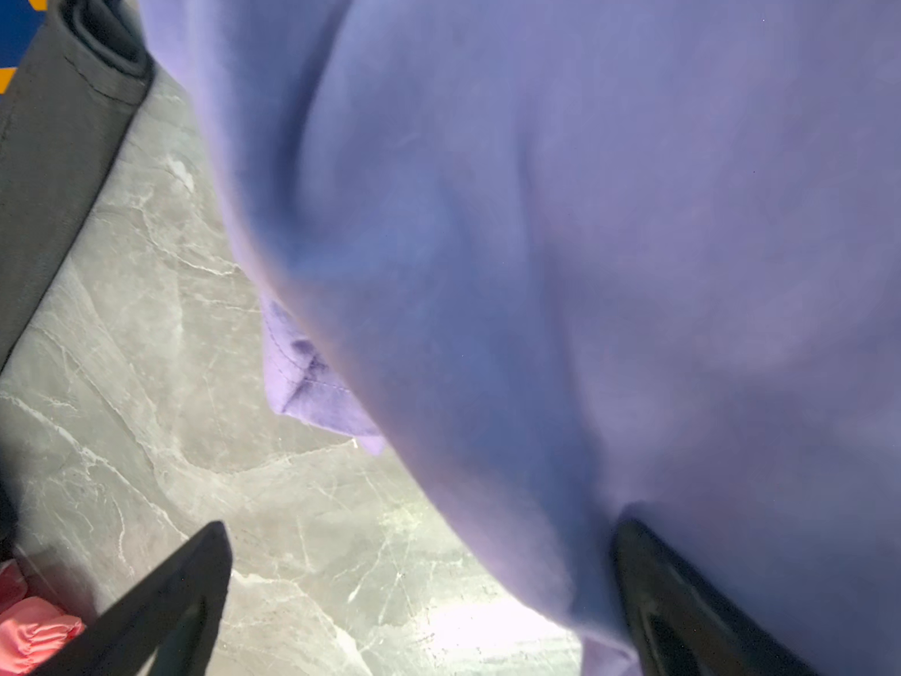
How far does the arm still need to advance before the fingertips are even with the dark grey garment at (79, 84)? 16.5 centimeters
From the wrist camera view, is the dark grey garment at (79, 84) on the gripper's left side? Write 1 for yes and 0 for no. 1
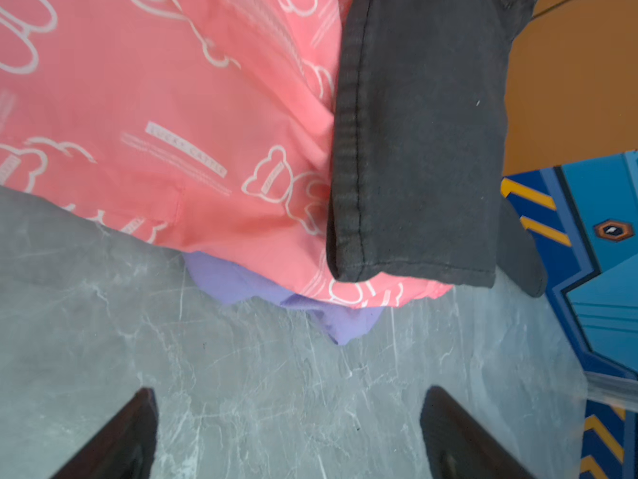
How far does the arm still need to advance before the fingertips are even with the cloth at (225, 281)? 10.1 centimeters
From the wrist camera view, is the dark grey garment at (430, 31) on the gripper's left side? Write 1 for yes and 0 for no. 0
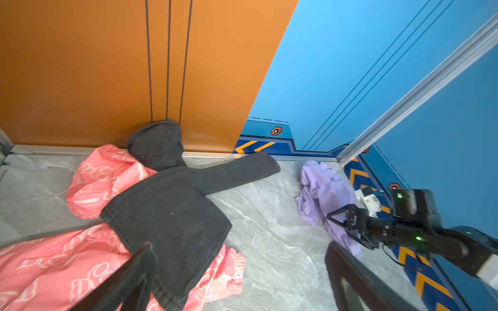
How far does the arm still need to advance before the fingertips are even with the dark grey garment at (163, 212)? 19.3 centimeters
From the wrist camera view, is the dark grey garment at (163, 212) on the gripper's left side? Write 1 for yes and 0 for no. 1
